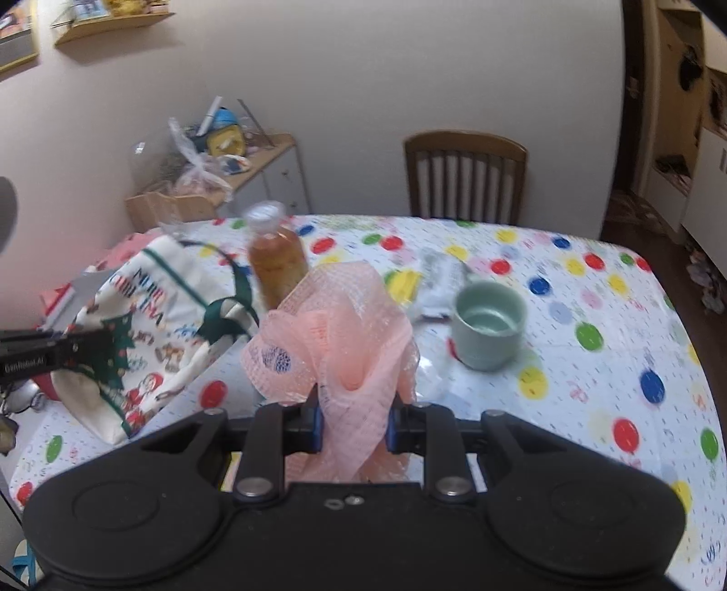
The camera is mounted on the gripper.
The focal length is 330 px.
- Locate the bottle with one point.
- (275,259)
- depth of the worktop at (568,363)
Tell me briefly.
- Its depth is about 36.5 centimeters.
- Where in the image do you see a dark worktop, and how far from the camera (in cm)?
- No dark worktop in view, so I can't say.
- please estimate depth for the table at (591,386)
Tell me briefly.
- Depth: 33.4 centimeters.
